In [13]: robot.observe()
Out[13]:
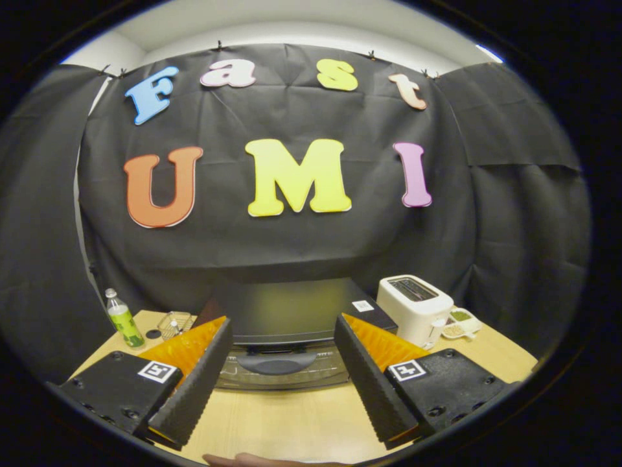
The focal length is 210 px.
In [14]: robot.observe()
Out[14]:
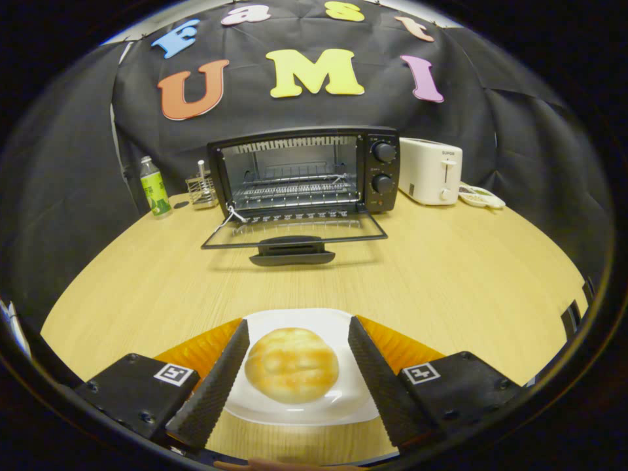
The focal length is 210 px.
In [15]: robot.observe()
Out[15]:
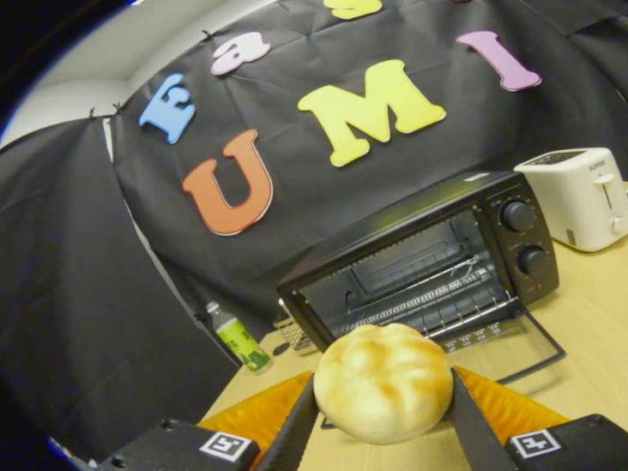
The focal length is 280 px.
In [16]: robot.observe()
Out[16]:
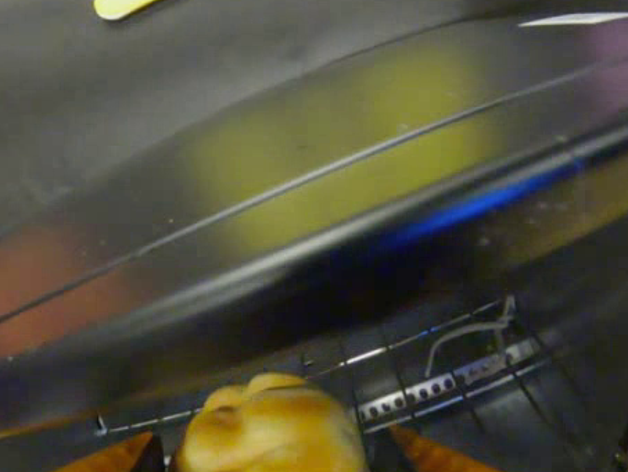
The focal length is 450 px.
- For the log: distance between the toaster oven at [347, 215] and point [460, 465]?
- 102 mm
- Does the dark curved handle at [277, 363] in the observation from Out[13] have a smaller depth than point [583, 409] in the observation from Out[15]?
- no
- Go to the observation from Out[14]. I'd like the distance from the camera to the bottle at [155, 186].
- 441 mm
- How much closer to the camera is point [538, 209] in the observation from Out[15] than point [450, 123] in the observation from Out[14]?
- 430 mm
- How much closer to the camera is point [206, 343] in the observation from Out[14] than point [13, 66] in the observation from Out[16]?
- 291 mm
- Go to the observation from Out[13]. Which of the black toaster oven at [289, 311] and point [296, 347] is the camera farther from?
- the black toaster oven at [289, 311]
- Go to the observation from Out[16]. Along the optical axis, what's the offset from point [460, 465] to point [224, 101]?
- 312 mm
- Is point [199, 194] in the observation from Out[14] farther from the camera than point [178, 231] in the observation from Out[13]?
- no
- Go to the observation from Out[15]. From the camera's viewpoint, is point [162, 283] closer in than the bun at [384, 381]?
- no
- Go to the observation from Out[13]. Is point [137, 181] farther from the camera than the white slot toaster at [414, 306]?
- yes
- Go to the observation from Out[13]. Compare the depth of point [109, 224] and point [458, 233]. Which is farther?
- point [458, 233]
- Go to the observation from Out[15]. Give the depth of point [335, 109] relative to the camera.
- 738 mm
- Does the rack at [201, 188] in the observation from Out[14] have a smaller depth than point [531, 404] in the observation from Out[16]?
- no
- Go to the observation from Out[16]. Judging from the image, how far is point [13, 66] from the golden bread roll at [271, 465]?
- 514 mm
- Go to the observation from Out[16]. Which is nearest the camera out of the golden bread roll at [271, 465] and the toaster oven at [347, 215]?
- the toaster oven
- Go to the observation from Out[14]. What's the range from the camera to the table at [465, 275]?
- 244 mm
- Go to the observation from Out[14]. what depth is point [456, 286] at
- 228 mm
